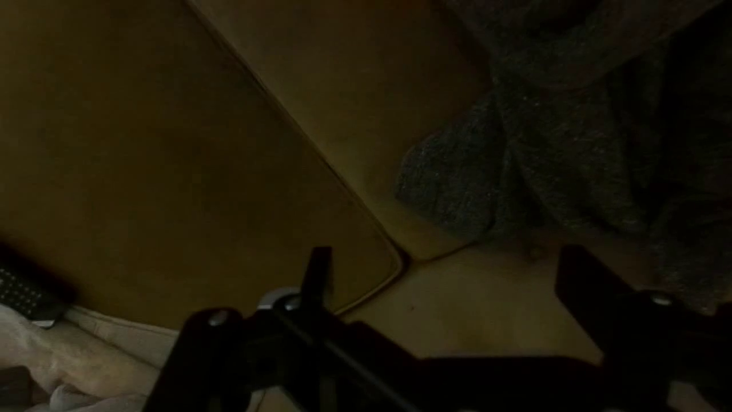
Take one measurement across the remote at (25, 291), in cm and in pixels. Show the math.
Physical size ~ 5.8 cm
Edges: (15, 310), (40, 265)
Size in the image = sqrt((40 - 15)**2 + (310 - 265)**2) = 51 px
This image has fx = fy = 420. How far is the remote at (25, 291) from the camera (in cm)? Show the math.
Depth = focal length * physical size / size in the image = 420 * 5.8 / 51 = 47.8 cm
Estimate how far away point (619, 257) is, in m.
0.41
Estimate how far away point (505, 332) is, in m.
0.44
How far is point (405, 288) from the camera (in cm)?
53.5
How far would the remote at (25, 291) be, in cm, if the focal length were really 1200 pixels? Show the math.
Depth = focal length * physical size / size in the image = 1200 * 5.8 / 51 = 136.5 cm
